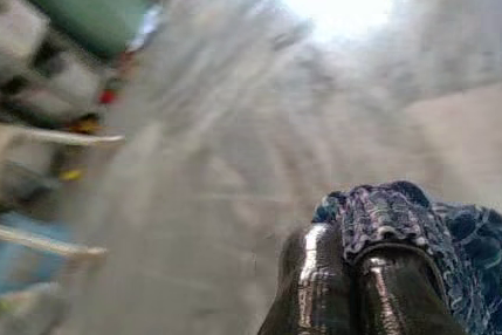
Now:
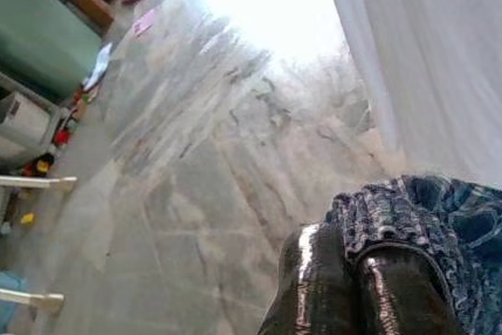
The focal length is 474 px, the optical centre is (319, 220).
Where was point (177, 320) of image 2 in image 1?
[210, 280]
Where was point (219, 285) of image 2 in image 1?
[253, 249]
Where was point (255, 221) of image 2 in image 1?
[292, 189]
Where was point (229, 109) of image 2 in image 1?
[272, 76]
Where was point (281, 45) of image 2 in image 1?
[329, 12]
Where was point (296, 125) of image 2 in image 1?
[339, 95]
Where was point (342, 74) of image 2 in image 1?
[391, 44]
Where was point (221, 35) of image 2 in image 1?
[268, 0]
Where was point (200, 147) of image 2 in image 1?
[241, 112]
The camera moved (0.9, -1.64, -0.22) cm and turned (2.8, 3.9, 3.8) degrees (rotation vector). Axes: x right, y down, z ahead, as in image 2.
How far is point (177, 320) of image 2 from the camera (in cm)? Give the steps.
In image 1: (210, 280)
Lens distortion: small
Without the rotation = (210, 280) rotated by (-2.8, -3.9, -3.8) degrees = (180, 313)
Parallax in y = 313 - 320 = -7 px, too small to triangulate
Depth ≈ 113.8 cm
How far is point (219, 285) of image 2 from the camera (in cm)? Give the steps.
In image 1: (253, 249)
Lens distortion: small
Without the rotation = (253, 249) rotated by (-2.8, -3.9, -3.8) degrees = (222, 278)
Parallax in y = 278 - 285 = -7 px, too small to triangulate
Depth ≈ 111.6 cm
